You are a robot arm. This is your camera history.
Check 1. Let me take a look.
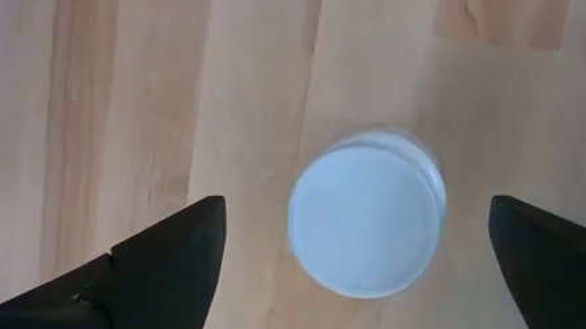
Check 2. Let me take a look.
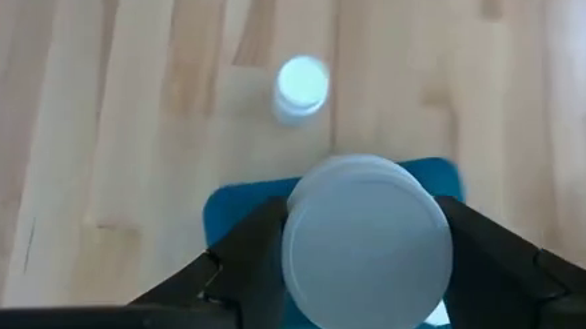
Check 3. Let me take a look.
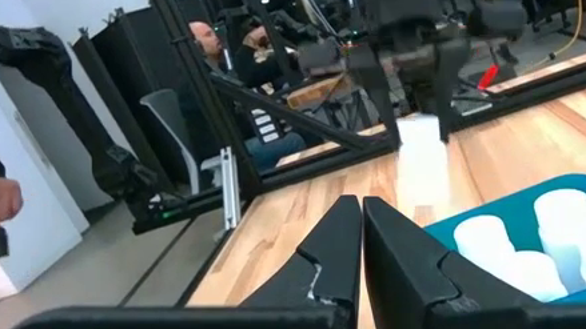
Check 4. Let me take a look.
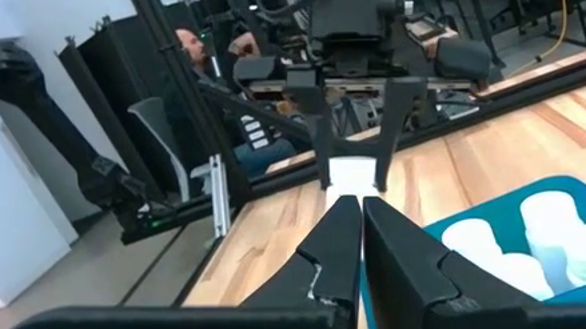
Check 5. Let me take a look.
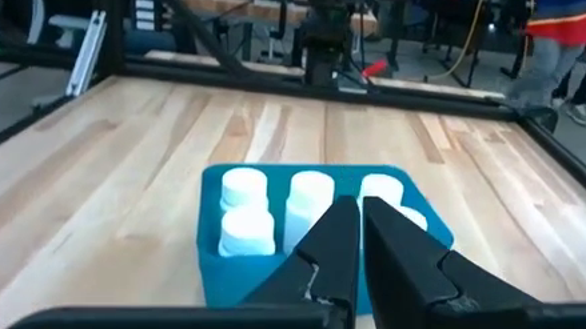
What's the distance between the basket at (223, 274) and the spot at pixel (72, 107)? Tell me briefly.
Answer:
Approximately 464 millimeters.
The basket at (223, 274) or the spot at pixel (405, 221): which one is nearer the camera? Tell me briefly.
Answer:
Closer: the spot at pixel (405, 221)
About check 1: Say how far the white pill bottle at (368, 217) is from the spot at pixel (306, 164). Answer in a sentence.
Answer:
They're about 79 millimeters apart.
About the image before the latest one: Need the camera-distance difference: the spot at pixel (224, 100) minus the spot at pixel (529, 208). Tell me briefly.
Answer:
Roughly 457 millimeters farther from the camera.
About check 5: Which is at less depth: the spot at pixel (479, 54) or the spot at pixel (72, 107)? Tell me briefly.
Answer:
Closer: the spot at pixel (72, 107)
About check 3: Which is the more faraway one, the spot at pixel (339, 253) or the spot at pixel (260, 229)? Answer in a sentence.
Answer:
The spot at pixel (260, 229) is the more distant one.
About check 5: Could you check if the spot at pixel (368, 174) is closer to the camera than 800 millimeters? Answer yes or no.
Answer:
yes
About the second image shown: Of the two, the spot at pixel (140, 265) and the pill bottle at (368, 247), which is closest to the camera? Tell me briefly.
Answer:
Closer: the pill bottle at (368, 247)
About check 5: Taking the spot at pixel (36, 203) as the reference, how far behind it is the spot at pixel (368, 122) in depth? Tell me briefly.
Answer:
270 millimeters.
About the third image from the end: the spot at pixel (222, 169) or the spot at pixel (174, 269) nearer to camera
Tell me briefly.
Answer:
The spot at pixel (222, 169), I think.
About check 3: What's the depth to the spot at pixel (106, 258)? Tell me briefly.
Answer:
Looks like 3647 millimeters.
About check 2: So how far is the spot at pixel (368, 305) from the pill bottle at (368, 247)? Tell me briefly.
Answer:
Looks like 12 millimeters.
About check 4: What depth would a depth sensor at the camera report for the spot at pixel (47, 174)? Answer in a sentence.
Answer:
It's roughly 4190 millimeters from the lens.
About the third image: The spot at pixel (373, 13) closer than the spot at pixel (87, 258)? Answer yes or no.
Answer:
yes
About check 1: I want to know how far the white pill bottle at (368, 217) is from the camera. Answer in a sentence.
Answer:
I'd say 98 millimeters.
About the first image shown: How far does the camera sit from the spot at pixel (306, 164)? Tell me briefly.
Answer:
Roughly 175 millimeters from the viewpoint.
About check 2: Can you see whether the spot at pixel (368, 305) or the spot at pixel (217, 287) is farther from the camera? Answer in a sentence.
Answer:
It's the spot at pixel (368, 305).
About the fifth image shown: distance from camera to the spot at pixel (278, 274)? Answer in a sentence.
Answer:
The depth is 67 millimeters.
